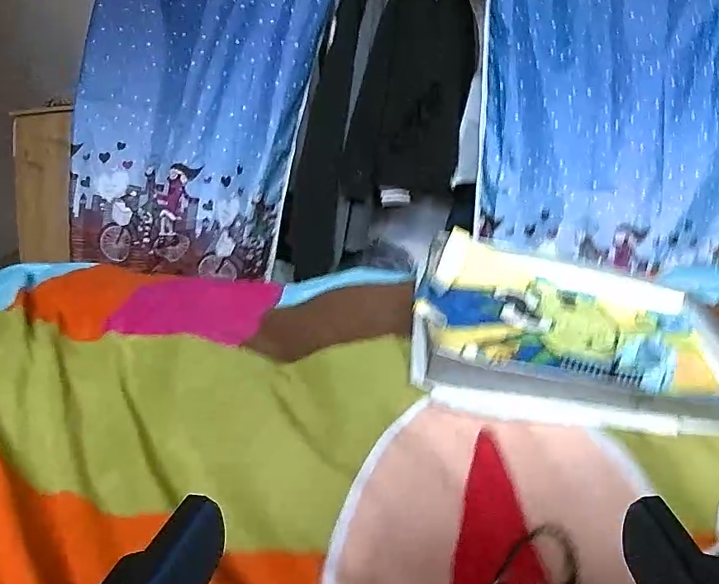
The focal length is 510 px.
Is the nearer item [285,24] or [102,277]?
[102,277]

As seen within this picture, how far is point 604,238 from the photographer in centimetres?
107.2

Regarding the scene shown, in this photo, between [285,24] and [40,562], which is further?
[285,24]

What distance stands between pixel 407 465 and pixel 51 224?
4.866ft

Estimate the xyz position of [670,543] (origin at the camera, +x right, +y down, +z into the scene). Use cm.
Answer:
(5.8, 4.7, 7.4)

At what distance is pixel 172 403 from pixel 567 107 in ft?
3.292

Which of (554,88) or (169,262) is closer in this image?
(554,88)

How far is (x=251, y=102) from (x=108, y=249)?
0.524 metres

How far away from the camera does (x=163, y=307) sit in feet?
1.826

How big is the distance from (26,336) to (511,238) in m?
0.949

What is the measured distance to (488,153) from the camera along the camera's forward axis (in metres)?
1.041

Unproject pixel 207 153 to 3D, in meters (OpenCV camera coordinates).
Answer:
(-0.351, -0.323, 1.104)

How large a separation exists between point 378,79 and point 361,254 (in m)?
0.452

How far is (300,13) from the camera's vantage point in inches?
37.95

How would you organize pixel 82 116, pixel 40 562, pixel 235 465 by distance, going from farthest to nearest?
1. pixel 82 116
2. pixel 235 465
3. pixel 40 562

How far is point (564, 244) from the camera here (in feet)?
3.646

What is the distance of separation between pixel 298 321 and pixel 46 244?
1275 mm

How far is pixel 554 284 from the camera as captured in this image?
1.917ft

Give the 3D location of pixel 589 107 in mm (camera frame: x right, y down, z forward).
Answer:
(498, -430, 1004)

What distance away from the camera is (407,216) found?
127.2 cm

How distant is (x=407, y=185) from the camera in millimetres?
1198

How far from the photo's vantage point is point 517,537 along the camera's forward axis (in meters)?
0.318

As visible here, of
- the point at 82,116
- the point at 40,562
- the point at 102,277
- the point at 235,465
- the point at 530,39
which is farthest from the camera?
the point at 82,116
